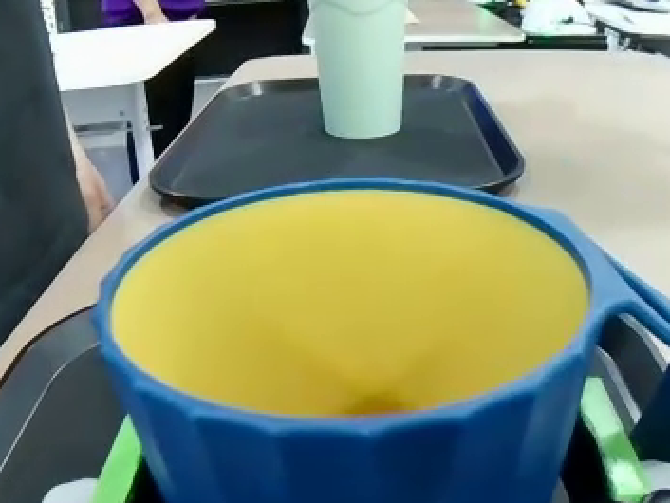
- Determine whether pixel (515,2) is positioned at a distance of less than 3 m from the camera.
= Yes.
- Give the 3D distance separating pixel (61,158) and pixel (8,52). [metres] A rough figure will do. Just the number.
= 0.09
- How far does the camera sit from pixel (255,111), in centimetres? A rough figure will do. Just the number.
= 63
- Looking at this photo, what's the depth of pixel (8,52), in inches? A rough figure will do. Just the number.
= 14
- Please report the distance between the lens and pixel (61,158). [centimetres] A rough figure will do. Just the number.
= 44
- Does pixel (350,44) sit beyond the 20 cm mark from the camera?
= Yes.
